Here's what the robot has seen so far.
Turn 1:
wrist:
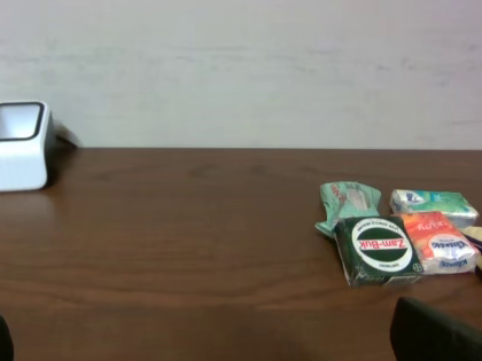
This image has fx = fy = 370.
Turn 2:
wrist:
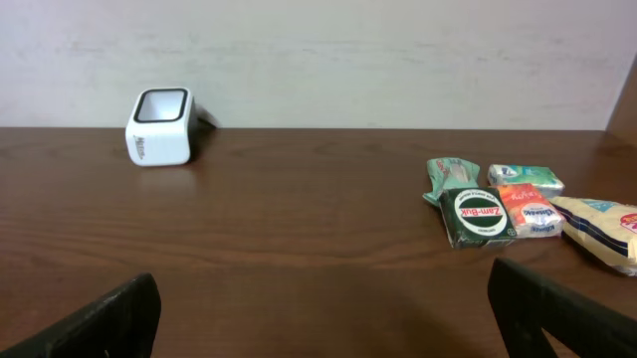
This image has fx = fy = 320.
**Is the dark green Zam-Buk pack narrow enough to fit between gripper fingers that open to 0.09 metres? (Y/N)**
Y

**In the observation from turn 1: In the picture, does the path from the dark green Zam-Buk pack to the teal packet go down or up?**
up

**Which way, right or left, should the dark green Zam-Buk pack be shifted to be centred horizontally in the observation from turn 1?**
left

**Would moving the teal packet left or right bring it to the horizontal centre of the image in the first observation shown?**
left

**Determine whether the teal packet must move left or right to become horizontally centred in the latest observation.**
left

